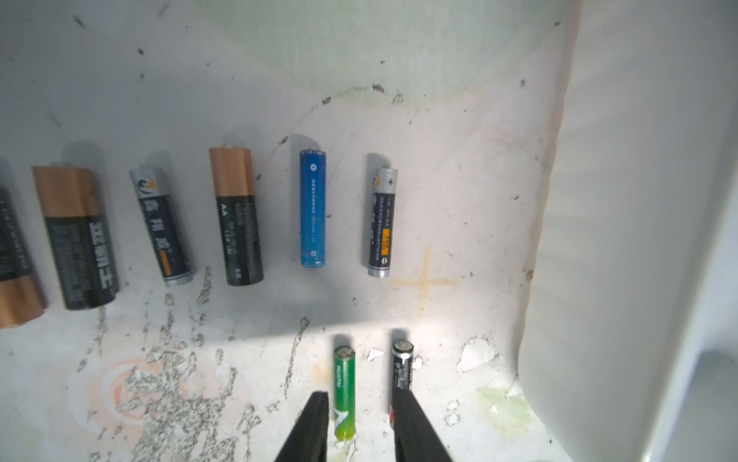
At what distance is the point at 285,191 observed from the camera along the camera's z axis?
4.20 inches

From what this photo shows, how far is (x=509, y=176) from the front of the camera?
0.117 metres

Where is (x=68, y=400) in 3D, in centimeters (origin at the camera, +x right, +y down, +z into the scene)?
(-13.2, 6.6, 11.5)

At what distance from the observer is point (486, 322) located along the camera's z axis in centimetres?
13.1

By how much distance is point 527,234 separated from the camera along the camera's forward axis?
124mm

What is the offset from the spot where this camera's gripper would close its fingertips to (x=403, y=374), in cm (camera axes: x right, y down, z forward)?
(1.9, 0.8, 2.6)

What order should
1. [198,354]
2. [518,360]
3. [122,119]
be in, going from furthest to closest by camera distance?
[518,360]
[198,354]
[122,119]

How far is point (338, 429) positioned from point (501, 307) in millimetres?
98

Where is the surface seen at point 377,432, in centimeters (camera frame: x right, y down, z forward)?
(0.8, 9.4, 13.7)

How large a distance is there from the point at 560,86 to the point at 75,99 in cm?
18.9

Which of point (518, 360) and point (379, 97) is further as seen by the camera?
point (518, 360)

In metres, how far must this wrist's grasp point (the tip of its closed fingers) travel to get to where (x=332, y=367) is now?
0.035

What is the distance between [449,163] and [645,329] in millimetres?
79

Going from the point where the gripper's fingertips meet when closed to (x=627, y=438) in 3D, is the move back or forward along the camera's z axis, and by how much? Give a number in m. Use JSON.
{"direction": "back", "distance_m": 0.022}

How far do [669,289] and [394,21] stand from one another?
0.384ft

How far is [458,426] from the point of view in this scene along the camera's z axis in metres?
0.142

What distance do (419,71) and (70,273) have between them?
0.148m

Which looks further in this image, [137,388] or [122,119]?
[137,388]

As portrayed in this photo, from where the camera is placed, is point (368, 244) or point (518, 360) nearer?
point (368, 244)

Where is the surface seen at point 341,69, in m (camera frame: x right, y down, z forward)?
(-0.008, -0.062, 0.100)

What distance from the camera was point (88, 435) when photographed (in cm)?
11.9

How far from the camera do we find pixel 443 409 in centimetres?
13.9

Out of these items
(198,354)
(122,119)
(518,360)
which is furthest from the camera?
(518,360)

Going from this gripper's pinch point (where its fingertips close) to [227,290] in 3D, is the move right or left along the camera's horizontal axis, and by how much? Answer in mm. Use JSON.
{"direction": "left", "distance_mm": 59}

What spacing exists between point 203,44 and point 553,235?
159 millimetres

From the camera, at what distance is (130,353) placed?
0.114 m

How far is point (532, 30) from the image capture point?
0.344 feet
